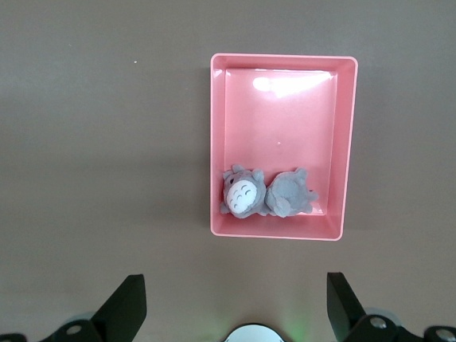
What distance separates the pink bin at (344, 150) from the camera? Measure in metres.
about 0.546 metres

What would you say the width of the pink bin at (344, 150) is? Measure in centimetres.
about 24.5 centimetres

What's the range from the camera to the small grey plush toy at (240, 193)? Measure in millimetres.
about 576 millimetres

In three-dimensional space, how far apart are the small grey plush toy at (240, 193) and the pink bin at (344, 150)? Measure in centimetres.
about 20.3 centimetres

